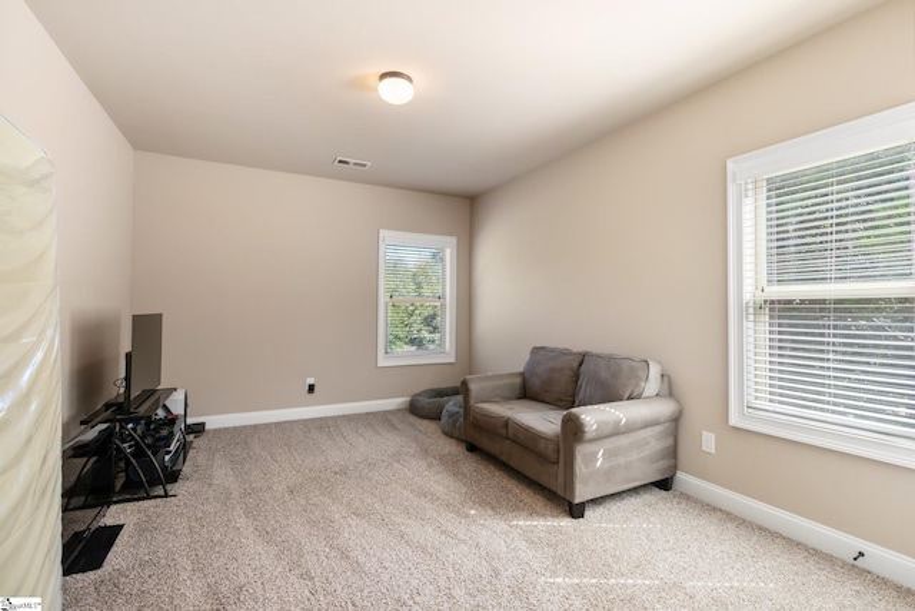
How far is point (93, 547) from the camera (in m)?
1.995
